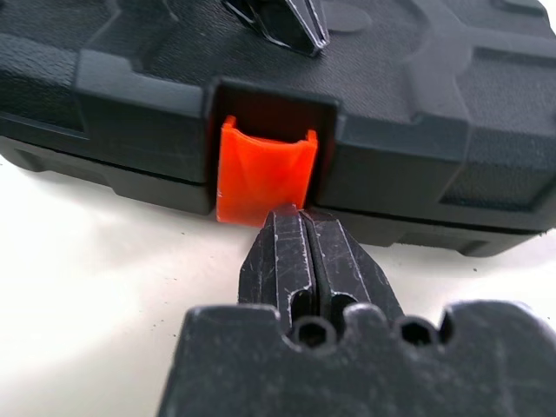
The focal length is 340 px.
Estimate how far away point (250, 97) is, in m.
0.095
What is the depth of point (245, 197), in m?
0.103
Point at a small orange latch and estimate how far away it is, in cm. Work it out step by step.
Pixel: (263, 173)
Edges: (219, 168), (310, 179)
Span in pixels = √((310 − 219)² + (179 − 168)²) = 92 px
Actual span ≈ 2.6 cm
Distance from the camera = focal length × actual span ÷ span in pixels = 340 × 2.6 ÷ 92 = 9.6 cm
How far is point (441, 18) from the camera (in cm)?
13.1
